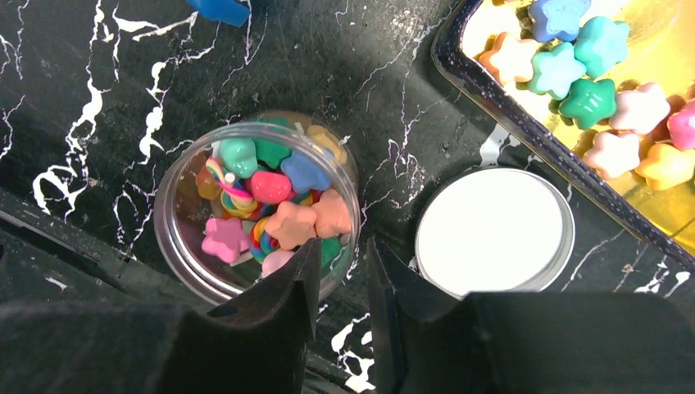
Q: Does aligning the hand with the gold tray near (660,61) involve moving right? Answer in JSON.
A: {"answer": true}
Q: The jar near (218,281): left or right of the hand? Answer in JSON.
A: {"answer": "left"}
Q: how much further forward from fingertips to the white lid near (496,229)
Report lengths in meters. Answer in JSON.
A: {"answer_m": 0.033}
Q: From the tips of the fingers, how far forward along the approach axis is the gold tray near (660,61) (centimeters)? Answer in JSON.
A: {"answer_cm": 7.3}
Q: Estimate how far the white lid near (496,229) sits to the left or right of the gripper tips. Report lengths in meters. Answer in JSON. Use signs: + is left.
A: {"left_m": -0.086}
